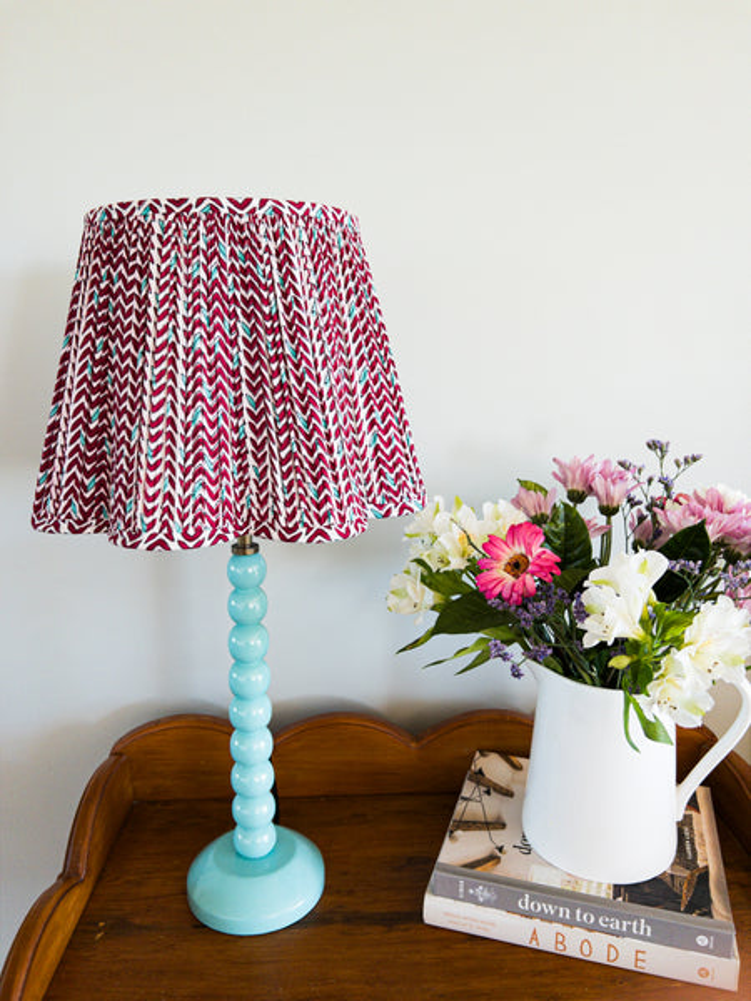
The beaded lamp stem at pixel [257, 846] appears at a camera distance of 0.87 meters.
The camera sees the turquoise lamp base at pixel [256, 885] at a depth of 0.84 meters.
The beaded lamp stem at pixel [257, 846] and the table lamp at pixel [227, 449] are 0.40 meters apart.
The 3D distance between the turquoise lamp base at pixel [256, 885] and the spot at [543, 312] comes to 0.61 meters.
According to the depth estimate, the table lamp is 0.69 meters from the camera.
